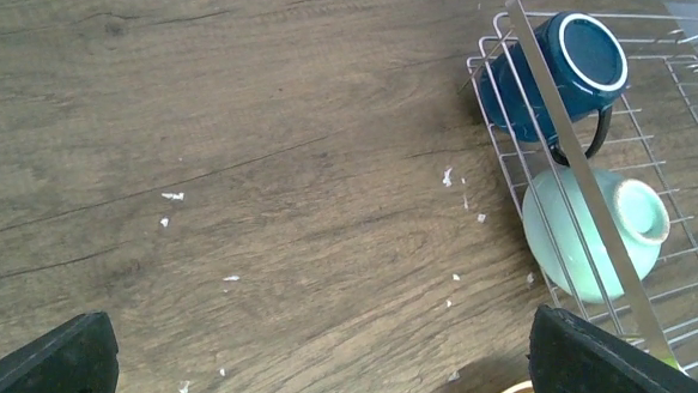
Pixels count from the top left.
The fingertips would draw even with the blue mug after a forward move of 30 cm.
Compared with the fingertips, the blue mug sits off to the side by 21 cm right.
